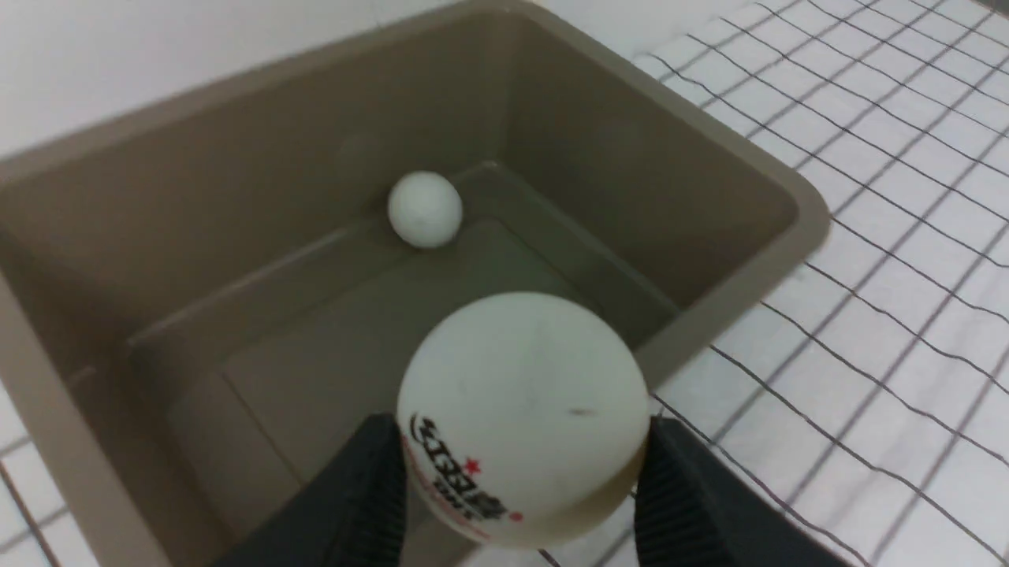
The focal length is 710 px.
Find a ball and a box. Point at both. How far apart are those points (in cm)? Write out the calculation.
Ball: pixel (523, 408), depth ≈ 10.0 cm
Box: pixel (222, 302), depth ≈ 36.2 cm
Difference across the image ≈ 14.7 cm
Depth difference = 36.2 - 10.0 = 26.2 cm
Distance = √(difference across the image² + depth difference²) = √(14.7² + 26.2²) = 30.0 cm
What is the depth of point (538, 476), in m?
0.100
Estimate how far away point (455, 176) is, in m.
0.440
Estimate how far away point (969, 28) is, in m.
0.657
